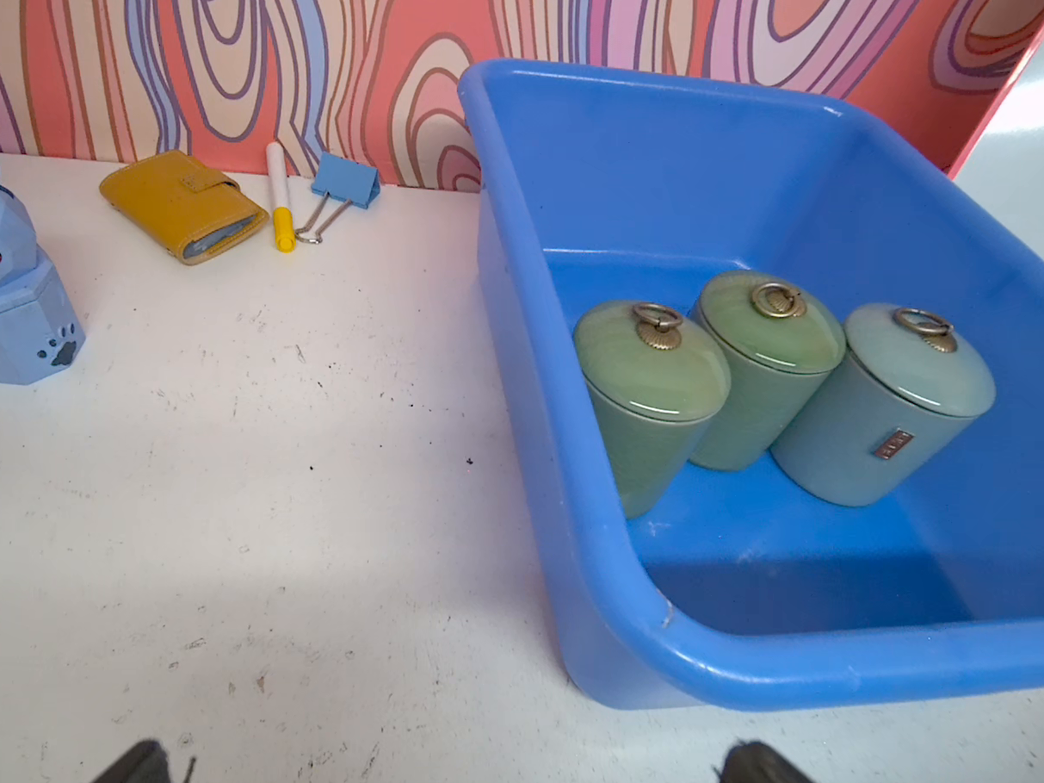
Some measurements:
A puck slides from the yellow wallet horizontally toward the right border of the image. Will it go over the image's central vertical line?
=> yes
Facing the camera, which way do I nudge the green canister at (772, 325) so it gets nearer the yellow wallet, my left or right?
=> right
